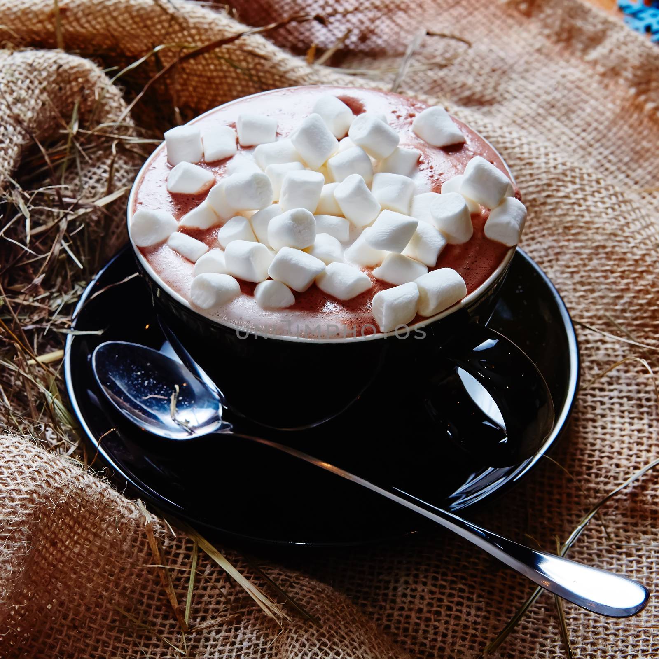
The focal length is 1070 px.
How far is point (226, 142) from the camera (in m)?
0.30
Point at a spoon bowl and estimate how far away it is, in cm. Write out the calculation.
Pixel: (156, 392)
Edges: (93, 354), (227, 429)
Size in the image = √((227 - 93)² + (429 - 354)²) = 154 px
True size ≈ 4.6 cm
Distance = focal length · true size / size in the image = 1070 · 4.6 / 154 = 32.0 cm
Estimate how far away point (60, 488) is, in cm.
29.4
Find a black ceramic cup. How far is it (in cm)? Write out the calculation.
Pixel: (375, 365)
Edges: (167, 329), (550, 398)
Size in the image = √((550 - 167)² + (398 - 329)²) = 389 px
True size ≈ 10.2 cm
Distance = focal length · true size / size in the image = 1070 · 10.2 / 389 = 28.1 cm
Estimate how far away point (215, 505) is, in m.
0.30
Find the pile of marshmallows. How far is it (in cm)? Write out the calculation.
Pixel: (328, 209)
Edges: (140, 209), (522, 216)
Size in the image = √((522 - 140)² + (216 - 209)²) = 382 px
True size ≈ 10.1 cm
Distance = focal length · true size / size in the image = 1070 · 10.1 / 382 = 28.3 cm
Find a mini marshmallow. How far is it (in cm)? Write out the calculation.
Pixel: (295, 268)
Edges: (270, 263), (321, 272)
Size in the image = √((321 - 270)² + (272 - 263)²) = 52 px
True size ≈ 1.3 cm
Distance = focal length · true size / size in the image = 1070 · 1.3 / 52 = 26.8 cm
